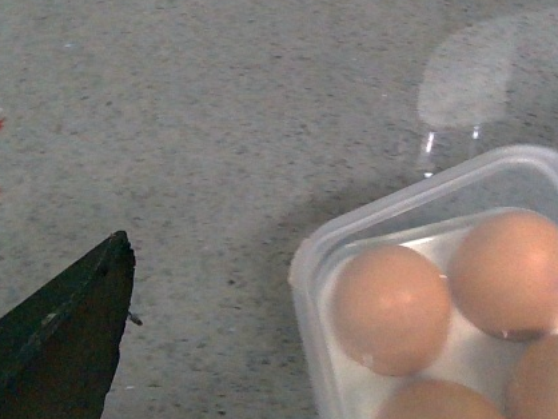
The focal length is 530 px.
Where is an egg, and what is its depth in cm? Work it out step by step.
Position in the image: (390, 312)
Opposite edges: (391, 246), (391, 375)
Span in the image = 375 − 246 = 129 px
Real span ≈ 4.0 cm
Depth = focal length × real span ÷ span in the image = 530 × 4.0 ÷ 129 = 16.4 cm
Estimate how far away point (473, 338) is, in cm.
17.6
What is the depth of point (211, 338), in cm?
21.7
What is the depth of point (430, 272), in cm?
17.3
